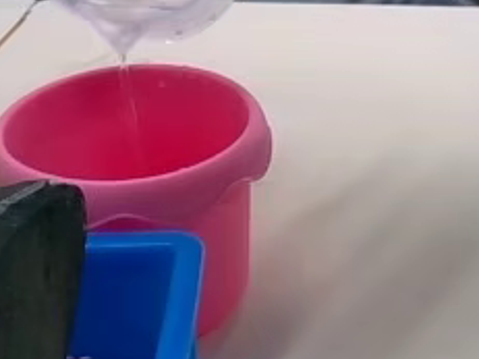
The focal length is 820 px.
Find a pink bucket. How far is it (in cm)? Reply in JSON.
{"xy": [160, 181], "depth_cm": 29.6}
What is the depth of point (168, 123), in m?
0.383
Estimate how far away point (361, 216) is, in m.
0.436
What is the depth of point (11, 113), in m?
0.327
